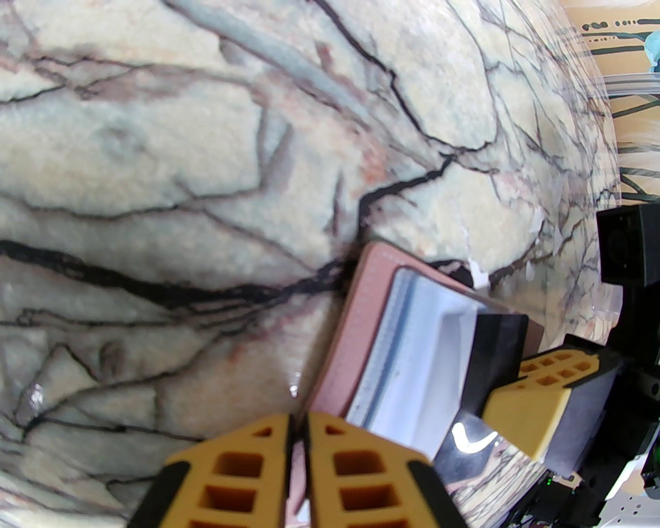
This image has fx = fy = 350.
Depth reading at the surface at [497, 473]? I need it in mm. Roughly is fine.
187
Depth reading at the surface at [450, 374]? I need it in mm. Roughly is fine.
115
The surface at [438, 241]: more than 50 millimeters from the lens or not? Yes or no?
Yes
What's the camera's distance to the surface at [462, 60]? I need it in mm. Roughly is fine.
121
